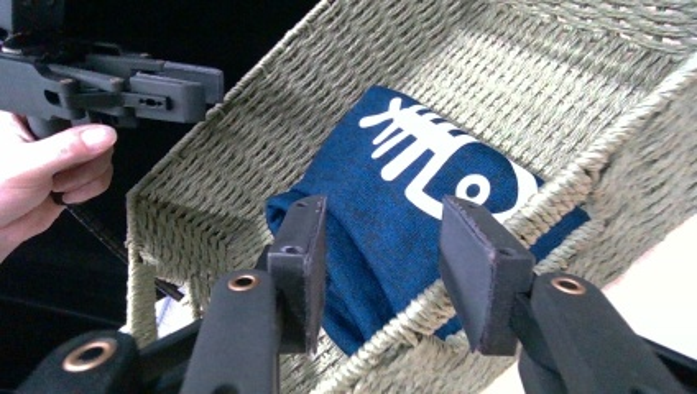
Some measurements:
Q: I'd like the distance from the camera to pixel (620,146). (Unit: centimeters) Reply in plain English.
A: The distance between the lens and pixel (620,146) is 12.1 centimetres.
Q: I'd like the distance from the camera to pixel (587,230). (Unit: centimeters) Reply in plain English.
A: The distance between the lens and pixel (587,230) is 15.0 centimetres.
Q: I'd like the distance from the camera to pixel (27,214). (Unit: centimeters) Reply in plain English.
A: The distance between the lens and pixel (27,214) is 23.3 centimetres.
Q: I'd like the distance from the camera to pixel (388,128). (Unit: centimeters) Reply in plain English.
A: The distance between the lens and pixel (388,128) is 27.3 centimetres.
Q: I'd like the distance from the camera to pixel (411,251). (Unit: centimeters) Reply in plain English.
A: The distance between the lens and pixel (411,251) is 22.3 centimetres.
